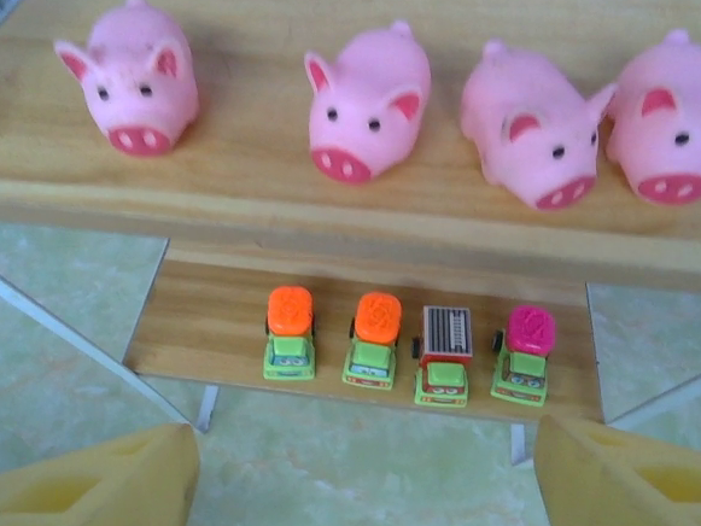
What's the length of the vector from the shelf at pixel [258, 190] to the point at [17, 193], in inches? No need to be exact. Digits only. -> 3
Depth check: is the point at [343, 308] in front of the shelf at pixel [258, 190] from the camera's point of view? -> No.
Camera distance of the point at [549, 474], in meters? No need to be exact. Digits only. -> 0.09
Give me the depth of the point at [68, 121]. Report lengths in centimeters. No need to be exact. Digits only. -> 15
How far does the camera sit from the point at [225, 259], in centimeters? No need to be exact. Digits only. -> 33
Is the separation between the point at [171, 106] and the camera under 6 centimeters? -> No.
